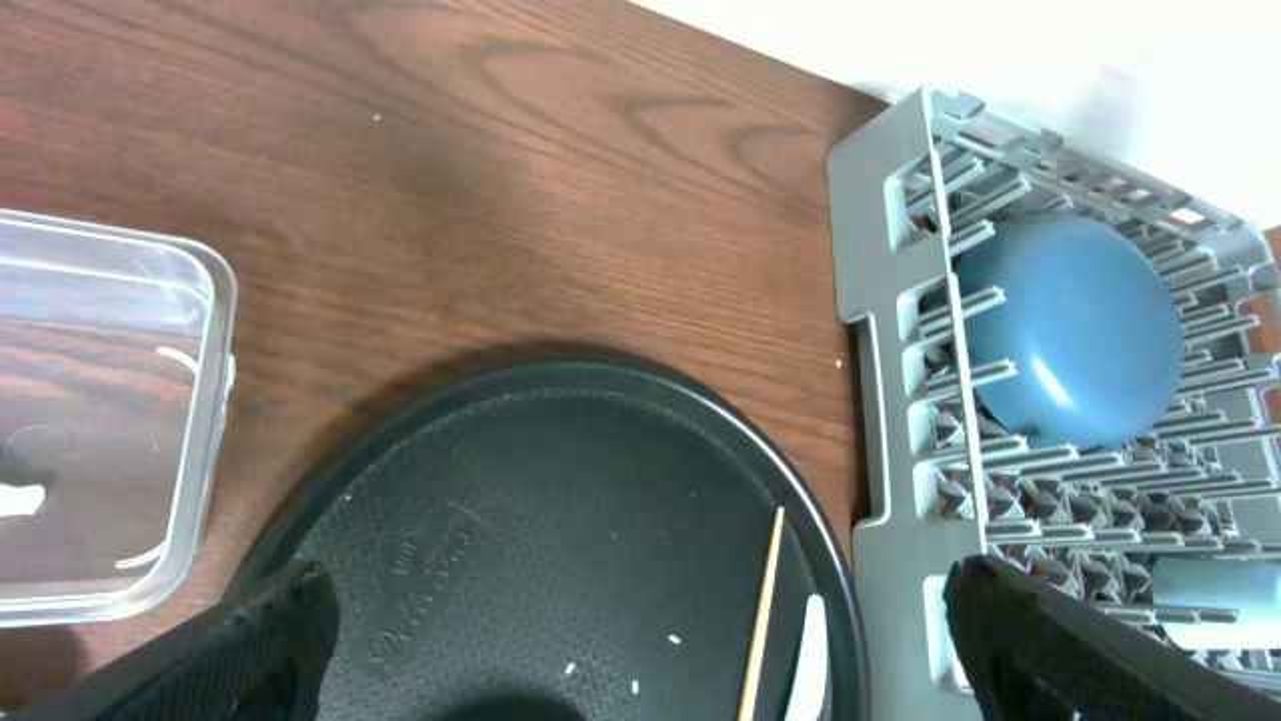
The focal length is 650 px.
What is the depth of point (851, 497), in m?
0.46
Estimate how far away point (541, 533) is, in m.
0.36
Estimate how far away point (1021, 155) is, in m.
0.55
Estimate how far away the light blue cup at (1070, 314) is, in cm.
48.8
